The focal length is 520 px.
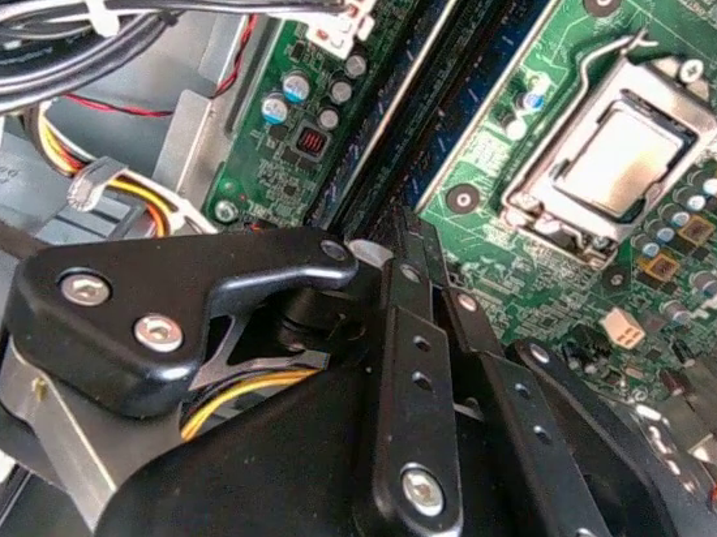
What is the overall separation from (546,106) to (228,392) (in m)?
0.142

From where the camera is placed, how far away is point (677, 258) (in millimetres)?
197

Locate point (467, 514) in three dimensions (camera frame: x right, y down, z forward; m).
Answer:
(0.015, 0.035, 0.072)

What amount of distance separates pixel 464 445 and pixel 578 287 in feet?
0.472

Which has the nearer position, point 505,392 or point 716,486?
point 505,392

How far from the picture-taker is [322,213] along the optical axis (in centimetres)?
16.8

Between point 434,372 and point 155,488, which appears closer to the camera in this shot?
point 155,488

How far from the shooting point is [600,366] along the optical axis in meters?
0.228

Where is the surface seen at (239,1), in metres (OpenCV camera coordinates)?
(-0.025, -0.056, 0.108)

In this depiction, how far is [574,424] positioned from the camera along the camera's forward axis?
0.344 ft

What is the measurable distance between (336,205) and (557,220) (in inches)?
3.28

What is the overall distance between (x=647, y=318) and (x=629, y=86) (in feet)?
0.328

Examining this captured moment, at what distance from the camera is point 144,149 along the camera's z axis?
187 mm

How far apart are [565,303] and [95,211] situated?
0.611ft

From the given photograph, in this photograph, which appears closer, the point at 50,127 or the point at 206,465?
the point at 206,465

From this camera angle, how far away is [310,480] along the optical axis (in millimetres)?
67

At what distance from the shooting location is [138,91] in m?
0.177

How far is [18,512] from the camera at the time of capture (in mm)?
180

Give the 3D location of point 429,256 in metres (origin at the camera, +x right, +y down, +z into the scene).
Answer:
(0.020, -0.003, 0.144)

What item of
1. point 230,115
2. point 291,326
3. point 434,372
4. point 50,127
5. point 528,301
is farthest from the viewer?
point 528,301

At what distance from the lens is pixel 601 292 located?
0.209 meters

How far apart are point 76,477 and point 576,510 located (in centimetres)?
7.0

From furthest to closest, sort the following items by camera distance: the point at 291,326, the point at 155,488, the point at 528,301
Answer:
the point at 528,301, the point at 291,326, the point at 155,488
